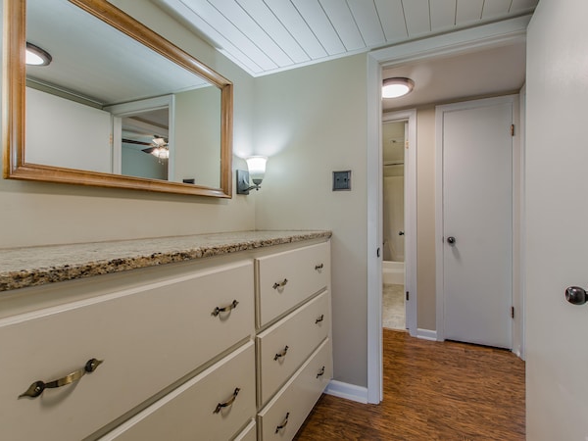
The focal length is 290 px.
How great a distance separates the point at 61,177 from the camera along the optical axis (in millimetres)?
938

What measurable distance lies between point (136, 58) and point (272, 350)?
133 cm

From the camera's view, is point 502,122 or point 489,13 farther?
point 502,122

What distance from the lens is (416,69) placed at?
1.98 m

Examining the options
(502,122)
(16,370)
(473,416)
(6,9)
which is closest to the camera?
(16,370)

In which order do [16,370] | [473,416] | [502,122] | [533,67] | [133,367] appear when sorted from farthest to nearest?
[502,122]
[473,416]
[533,67]
[133,367]
[16,370]

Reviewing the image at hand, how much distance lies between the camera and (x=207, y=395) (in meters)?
0.83

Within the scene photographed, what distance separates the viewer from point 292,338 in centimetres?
128

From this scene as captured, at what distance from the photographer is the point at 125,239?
1141mm

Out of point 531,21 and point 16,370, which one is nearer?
point 16,370

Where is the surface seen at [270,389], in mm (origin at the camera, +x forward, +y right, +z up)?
(1128, -90, -665)

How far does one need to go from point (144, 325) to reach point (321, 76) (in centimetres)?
170

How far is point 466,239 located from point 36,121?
2.82 m

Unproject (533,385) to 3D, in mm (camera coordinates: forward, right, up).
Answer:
(1212, 1013, -698)

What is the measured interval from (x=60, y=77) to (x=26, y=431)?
3.33 feet

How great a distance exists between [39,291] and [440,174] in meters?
2.74

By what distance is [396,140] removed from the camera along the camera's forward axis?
4.21 meters

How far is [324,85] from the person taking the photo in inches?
70.6

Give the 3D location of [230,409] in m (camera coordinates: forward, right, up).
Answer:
(0.92, -0.20, -0.60)

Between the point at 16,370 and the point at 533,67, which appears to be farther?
the point at 533,67

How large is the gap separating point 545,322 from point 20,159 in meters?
1.88

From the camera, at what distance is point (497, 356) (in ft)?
7.44

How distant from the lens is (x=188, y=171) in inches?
56.6
